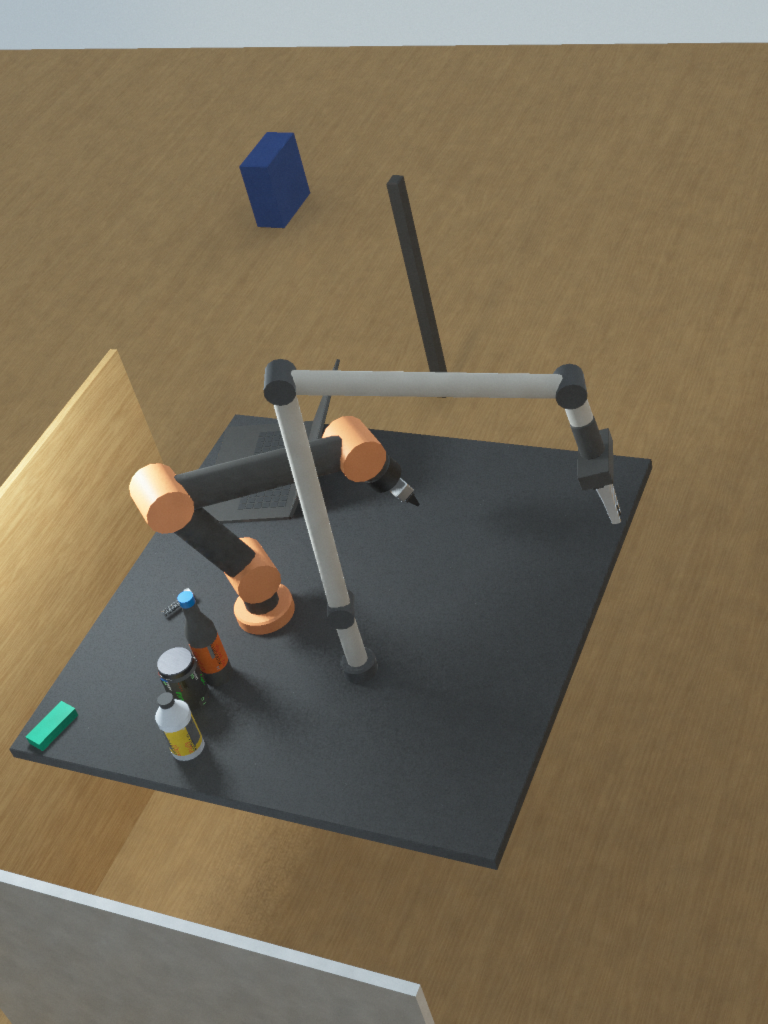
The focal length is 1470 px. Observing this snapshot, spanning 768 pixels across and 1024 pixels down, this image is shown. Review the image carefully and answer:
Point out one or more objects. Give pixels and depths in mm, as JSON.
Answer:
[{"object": "bottle", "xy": [205, 642], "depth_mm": 2843}, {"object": "jar", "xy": [183, 677], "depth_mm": 2828}]

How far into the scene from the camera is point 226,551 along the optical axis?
9.385 ft

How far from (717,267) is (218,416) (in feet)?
6.030

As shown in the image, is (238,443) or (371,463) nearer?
(371,463)

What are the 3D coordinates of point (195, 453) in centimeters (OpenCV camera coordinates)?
(-64.6, -20.0, 503.3)

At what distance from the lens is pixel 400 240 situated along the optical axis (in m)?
4.560

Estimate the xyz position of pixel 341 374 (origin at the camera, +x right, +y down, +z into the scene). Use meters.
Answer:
(-0.069, -0.224, 2.393)

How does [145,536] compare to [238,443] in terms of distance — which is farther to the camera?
[145,536]

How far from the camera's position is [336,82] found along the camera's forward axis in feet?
22.470

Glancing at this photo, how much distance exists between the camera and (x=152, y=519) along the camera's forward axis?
8.913 feet

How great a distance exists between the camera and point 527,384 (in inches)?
95.52

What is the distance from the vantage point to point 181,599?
2.792m

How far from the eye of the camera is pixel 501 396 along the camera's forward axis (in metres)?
2.433

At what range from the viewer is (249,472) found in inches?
109.94

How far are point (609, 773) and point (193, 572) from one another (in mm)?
1245

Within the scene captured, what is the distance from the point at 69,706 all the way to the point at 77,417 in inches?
32.18

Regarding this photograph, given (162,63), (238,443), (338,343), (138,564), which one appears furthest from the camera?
(162,63)

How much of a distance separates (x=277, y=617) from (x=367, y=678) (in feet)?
0.836
